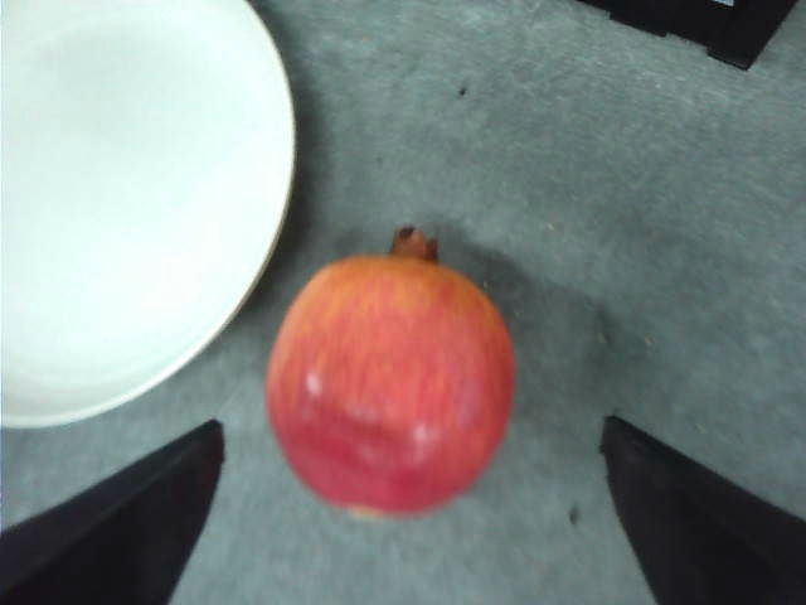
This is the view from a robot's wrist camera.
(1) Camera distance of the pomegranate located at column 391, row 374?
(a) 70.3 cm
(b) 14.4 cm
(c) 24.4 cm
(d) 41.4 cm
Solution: b
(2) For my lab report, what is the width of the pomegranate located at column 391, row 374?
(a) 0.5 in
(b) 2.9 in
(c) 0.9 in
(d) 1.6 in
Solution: b
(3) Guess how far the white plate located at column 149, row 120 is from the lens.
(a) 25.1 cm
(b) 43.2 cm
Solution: a
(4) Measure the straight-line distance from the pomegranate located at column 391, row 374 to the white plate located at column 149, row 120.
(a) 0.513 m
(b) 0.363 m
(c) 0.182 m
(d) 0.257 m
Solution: c
